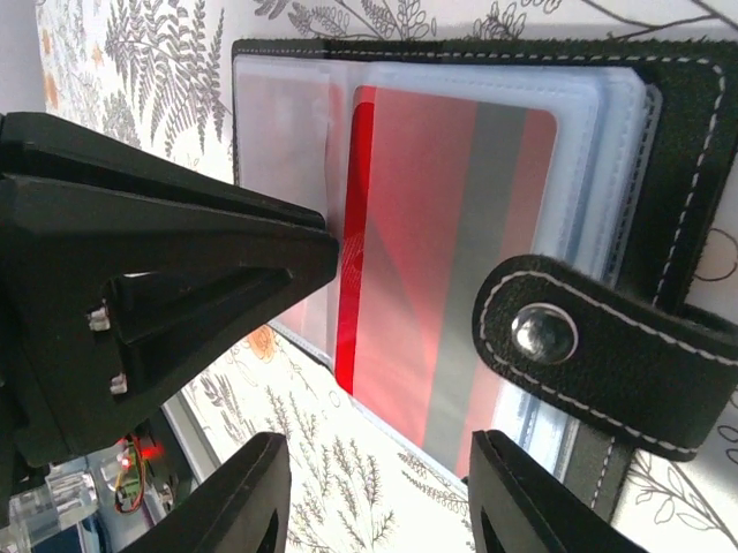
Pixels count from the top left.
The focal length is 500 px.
Question: I need to know whether the black card holder near (705, 72) is less than 0.06 meters from the hand's fingertips. Write 1 for yes and 0 for no.
Answer: 0

Question: I need to know whether the red VIP card near (450, 154) is less than 0.1 meters from the hand's fingertips. Write 1 for yes and 0 for no.
Answer: 1

